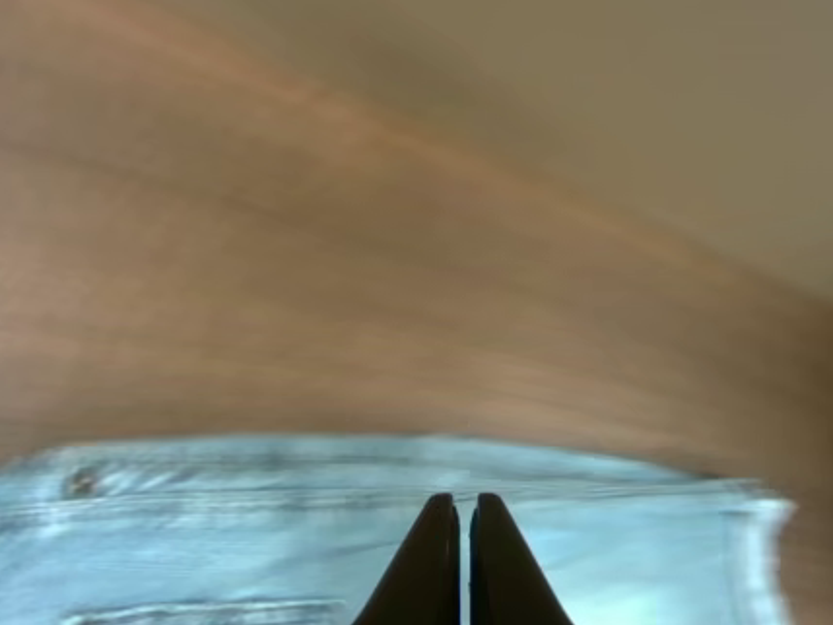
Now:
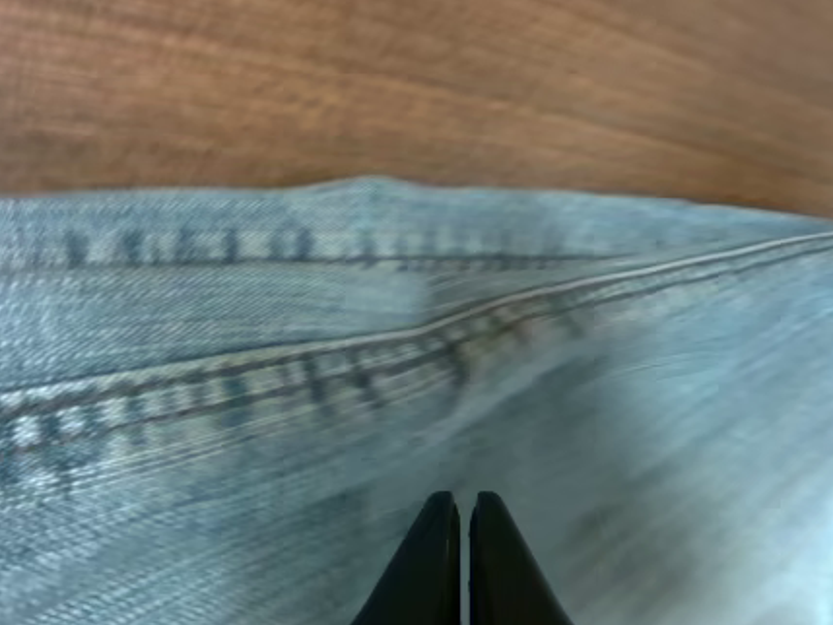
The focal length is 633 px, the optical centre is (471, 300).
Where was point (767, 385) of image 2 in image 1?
[605, 525]
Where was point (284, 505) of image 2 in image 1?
[394, 542]
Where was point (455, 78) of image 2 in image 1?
[461, 386]
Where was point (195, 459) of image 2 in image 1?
[368, 520]
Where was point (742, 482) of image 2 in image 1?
[591, 573]
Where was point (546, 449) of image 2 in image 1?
hidden
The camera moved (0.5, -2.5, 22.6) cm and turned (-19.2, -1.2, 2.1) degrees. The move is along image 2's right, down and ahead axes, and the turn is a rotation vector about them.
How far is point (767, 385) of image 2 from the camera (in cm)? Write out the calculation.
Match in image 1: (605, 525)
Lens distortion: small
With the camera's turn undone = (605, 525) rotated by (19.2, 1.2, -2.1) degrees = (615, 300)
Shift in x = 615 − 767 = -152 px
Pixels from centre = 615 − 471 = 144 px
Depth = (focal length × move right − pixels from centre × move ahead) ÷ shift = (633 × 0.5 − 144 × 22.6) ÷ (-152) = (316.5 − 3254.4) ÷ (-152) = -2937.9 ÷ (-152) = 19.3 cm
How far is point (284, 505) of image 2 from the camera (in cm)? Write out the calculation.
Match in image 1: (394, 542)
Lens distortion: small
With the camera's turn undone = (394, 542) rotated by (19.2, 1.2, -2.1) degrees = (417, 321)
Shift in y = 321 − 505 = -184 px
Pixels from centre = 321 − 300 = 21 px
Depth = (focal length × move down − pixels from centre × move ahead) ÷ shift = (633 × (-2.5) − 21 × 22.6) ÷ (-184) = (-1582.5 − 474.6) ÷ (-184) = -2057.1 ÷ (-184) = 11.2 cm
